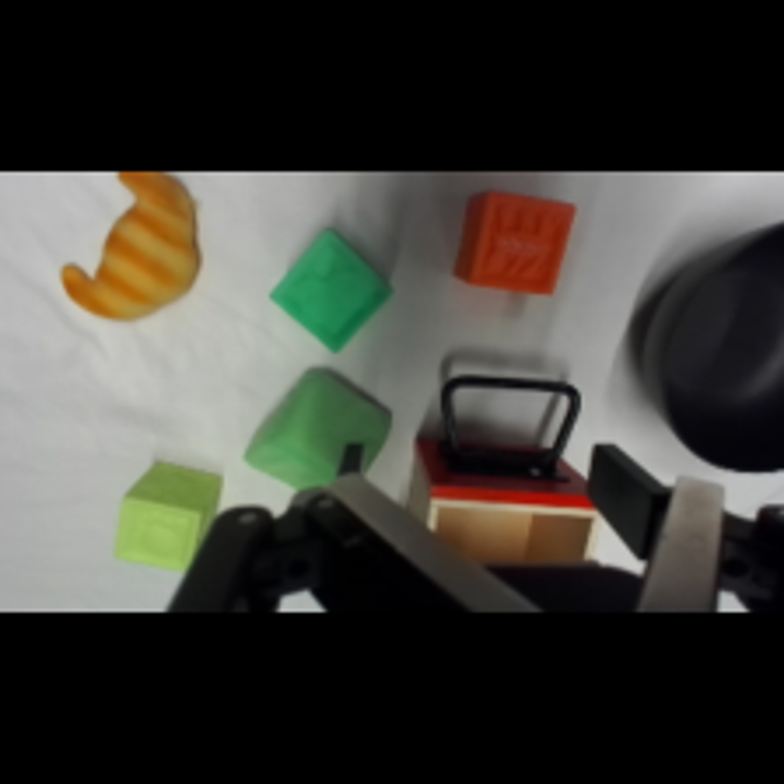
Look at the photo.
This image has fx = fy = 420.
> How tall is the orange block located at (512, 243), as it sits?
roughly 52 mm
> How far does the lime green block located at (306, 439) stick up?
roughly 45 mm
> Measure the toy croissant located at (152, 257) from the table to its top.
roughly 26 mm
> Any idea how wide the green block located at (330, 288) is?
roughly 55 mm
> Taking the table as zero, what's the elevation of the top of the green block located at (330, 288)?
roughly 51 mm
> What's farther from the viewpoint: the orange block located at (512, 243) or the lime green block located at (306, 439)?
the lime green block
